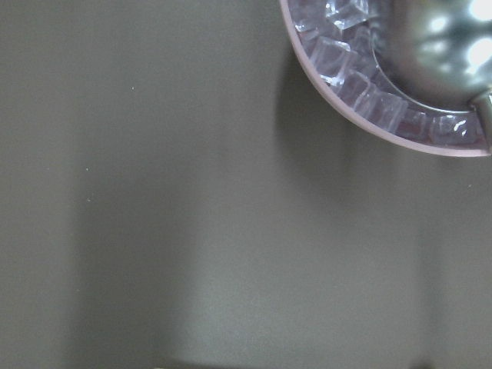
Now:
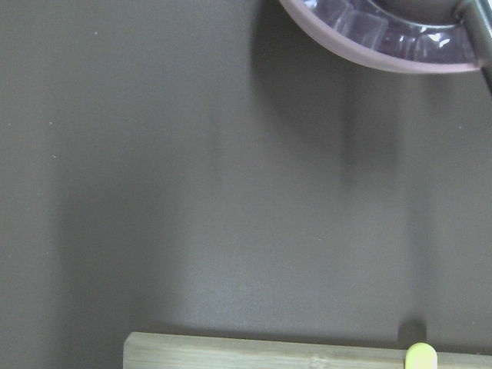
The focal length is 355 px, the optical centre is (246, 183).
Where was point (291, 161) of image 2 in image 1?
[310, 212]
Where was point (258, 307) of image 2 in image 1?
[275, 348]
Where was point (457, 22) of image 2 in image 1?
[472, 109]
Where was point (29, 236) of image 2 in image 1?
[61, 273]
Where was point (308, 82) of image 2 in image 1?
[328, 139]
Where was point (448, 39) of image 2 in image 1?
[464, 121]
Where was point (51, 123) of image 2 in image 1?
[86, 169]
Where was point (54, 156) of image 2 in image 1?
[88, 199]
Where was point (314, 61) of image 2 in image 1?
[334, 119]
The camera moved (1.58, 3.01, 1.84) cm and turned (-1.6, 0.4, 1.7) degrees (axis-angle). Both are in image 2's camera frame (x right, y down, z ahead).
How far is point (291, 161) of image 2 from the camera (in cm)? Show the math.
Same point in image 1: (310, 212)
Lens distortion: small
Without the rotation = (310, 212) rotated by (1.6, -0.4, -1.7) degrees = (308, 200)
Shift in y = 200 − 161 = 39 px
Pixels from centre = 200 − 183 = 17 px
Depth = (focal length × move down − pixels from centre × move ahead) / shift = (355 × 3.01 − 17 × 1.84) / 39 = (1068.55 − 31.28) / 39 = 1037.27 / 39 = 26.6 cm
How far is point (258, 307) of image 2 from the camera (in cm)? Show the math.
Same point in image 1: (275, 348)
Lens distortion: small
Without the rotation = (275, 348) rotated by (1.6, -0.4, -1.7) degrees = (277, 335)
Shift in y = 335 − 307 = 28 px
Pixels from centre = 335 − 183 = 152 px
Depth = (focal length × move down − pixels from centre × move ahead) / shift = (355 × 3.01 − 152 × 1.84) / 28 = (1068.55 − 279.68) / 28 = 788.87 / 28 = 28.2 cm
